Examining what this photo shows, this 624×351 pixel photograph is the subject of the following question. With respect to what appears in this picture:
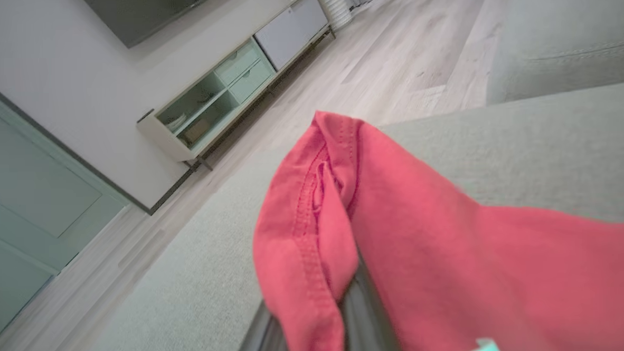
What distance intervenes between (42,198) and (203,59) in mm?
1621

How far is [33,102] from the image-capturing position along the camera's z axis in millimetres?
1500

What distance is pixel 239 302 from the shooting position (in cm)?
21.5

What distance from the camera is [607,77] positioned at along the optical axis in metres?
0.267

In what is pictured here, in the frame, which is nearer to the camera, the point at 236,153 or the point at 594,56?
the point at 594,56

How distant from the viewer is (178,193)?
193.6cm

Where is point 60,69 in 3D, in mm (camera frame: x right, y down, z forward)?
(-1496, -633, 1585)

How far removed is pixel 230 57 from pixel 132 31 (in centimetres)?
62.0

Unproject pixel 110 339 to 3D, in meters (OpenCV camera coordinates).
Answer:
(-0.260, 0.210, 0.312)

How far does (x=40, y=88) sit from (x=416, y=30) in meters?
2.236

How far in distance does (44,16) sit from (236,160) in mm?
1353

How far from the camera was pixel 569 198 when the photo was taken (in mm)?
130

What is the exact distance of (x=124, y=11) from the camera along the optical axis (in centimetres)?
173.2

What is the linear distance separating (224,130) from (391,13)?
1.673 m

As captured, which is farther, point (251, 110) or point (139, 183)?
point (251, 110)

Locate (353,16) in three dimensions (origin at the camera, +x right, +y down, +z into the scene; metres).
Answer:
(0.473, -1.798, 3.100)

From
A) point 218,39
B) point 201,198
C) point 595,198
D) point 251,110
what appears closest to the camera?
point 595,198

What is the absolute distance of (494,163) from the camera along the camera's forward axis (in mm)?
178

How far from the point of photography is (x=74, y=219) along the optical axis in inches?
81.65

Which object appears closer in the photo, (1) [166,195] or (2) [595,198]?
(2) [595,198]

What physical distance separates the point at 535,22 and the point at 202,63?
2.264m

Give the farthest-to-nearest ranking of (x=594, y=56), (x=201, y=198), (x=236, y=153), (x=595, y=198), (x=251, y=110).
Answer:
(x=251, y=110), (x=236, y=153), (x=201, y=198), (x=594, y=56), (x=595, y=198)

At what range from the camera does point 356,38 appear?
2301 mm
